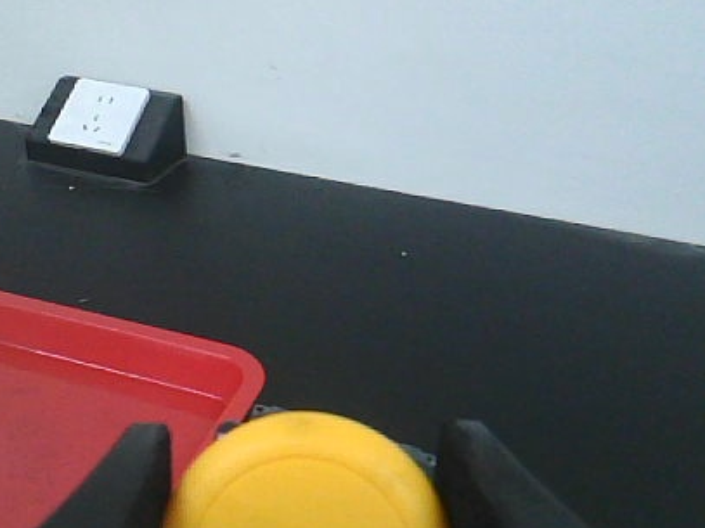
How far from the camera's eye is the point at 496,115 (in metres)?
0.84

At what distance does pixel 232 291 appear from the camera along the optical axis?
2.335 ft

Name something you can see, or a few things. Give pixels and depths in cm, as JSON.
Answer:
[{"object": "red tray", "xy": [26, 315], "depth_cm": 61.1}, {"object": "black desk", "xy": [582, 352], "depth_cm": 67.3}, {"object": "wall", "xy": [446, 25], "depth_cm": 81.2}]

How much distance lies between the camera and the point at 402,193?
0.90 meters

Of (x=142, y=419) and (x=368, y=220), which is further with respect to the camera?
(x=368, y=220)

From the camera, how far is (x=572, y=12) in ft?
2.55

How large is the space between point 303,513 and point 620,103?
77.0cm

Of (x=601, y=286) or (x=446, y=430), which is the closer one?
(x=446, y=430)

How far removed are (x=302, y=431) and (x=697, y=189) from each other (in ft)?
2.59

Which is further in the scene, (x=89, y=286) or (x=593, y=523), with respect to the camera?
(x=89, y=286)

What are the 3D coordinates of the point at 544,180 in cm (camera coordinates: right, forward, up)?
(18.8, 85.8, 8.2)

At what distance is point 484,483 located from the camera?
3.93 inches

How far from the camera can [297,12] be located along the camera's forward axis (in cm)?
84.8

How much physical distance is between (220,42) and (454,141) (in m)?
0.26

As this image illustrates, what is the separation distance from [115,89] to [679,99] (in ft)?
1.85

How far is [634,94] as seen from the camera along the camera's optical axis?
0.80m

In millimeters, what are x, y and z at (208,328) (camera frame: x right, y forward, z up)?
(-112, 662, -50)

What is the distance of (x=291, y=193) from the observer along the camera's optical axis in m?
0.88
